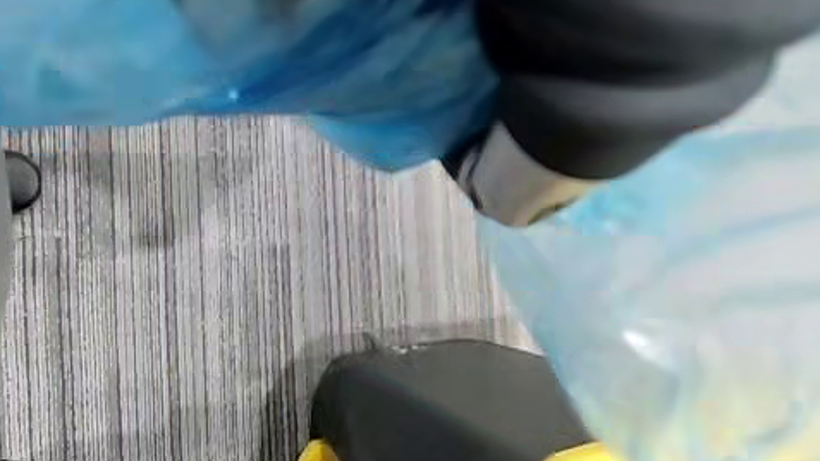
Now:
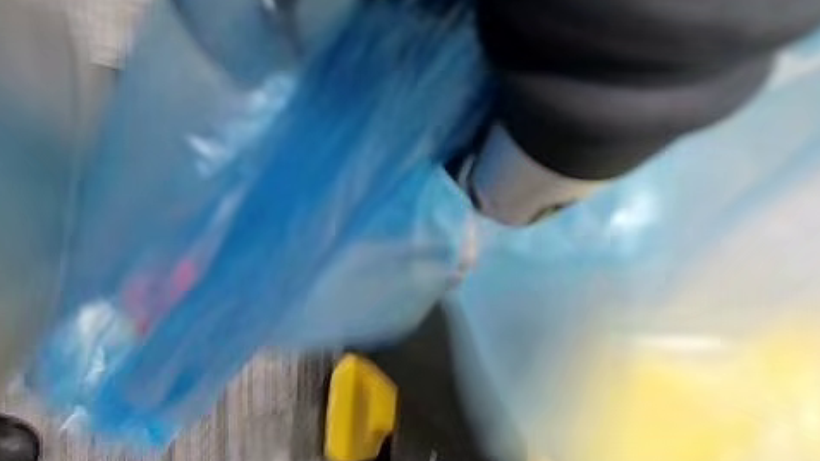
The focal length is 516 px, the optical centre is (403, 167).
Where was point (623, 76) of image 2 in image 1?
on the gripper
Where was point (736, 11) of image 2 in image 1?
on the gripper
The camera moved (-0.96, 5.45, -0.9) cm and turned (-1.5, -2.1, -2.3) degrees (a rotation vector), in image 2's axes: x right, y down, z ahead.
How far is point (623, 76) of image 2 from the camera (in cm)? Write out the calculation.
In image 1: it moves with the camera, so can't triangulate
Depth by eye ~ 5.7 cm
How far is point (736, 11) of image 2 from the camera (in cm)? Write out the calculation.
In image 1: it moves with the camera, so can't triangulate
Depth by eye ~ 4.9 cm
